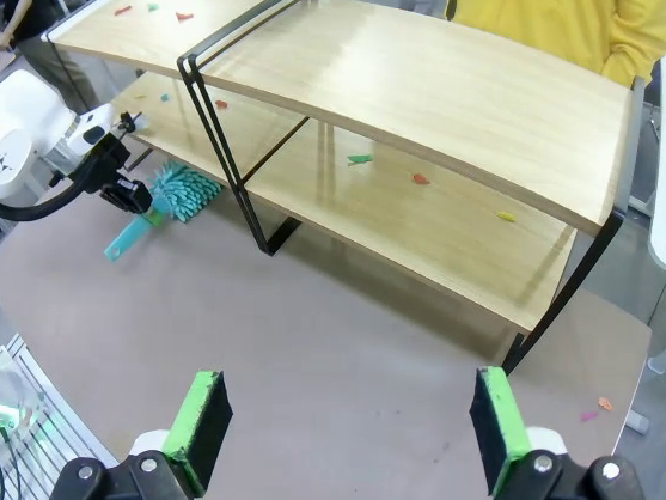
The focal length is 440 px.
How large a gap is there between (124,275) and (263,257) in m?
0.235

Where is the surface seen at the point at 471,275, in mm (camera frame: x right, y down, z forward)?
(137, 24, 416)

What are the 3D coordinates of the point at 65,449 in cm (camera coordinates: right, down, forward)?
(-47.6, 34.9, 61.4)

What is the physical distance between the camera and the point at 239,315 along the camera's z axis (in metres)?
0.585

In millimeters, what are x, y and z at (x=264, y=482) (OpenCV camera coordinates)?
(-82, 281, 473)

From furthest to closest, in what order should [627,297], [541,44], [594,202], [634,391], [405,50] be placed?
1. [627,297]
2. [541,44]
3. [634,391]
4. [405,50]
5. [594,202]

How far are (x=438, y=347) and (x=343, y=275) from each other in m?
0.161

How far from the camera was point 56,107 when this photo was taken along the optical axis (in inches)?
17.68

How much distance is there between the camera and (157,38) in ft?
1.435

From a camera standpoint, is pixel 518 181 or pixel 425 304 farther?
pixel 425 304

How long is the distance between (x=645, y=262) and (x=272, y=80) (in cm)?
163.8

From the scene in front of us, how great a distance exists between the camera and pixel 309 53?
0.366m

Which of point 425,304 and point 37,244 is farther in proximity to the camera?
point 37,244

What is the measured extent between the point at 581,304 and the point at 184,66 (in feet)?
1.879

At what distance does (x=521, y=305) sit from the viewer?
0.389 m

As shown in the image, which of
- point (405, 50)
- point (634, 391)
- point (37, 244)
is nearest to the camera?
point (405, 50)

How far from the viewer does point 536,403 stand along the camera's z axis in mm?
483

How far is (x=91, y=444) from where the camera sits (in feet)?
2.020

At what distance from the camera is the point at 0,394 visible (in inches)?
23.56

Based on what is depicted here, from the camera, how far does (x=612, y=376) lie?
0.472 metres

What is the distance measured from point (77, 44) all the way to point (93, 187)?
0.698 ft

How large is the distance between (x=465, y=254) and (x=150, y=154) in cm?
62.6

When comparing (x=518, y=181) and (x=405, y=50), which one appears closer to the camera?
(x=518, y=181)
